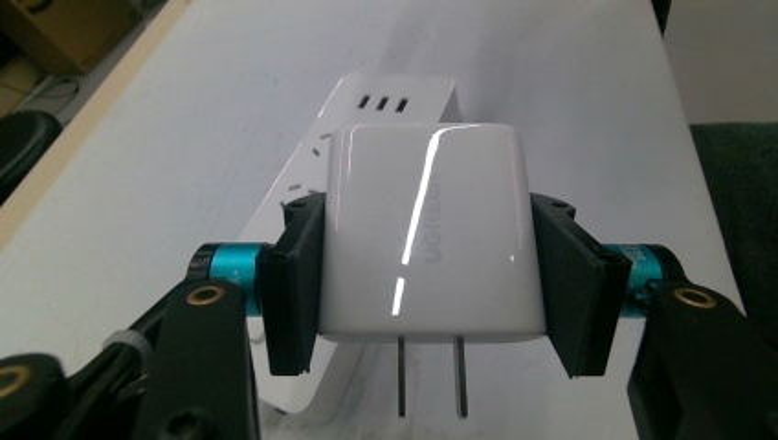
[request] is the white plug adapter at (430, 274) narrow enough for a gripper opening of 3 cm?
A: Yes
B: No
[reply] B
[request] To be at the power strip at (384, 98), must the white plug adapter at (430, 274) go farther from the camera or closer to it?
A: closer
B: farther
[reply] B
[request] On screen, is the power strip at (384, 98) positioned down or up compared with the white plug adapter at (430, 274)?
A: down
B: up
[reply] B
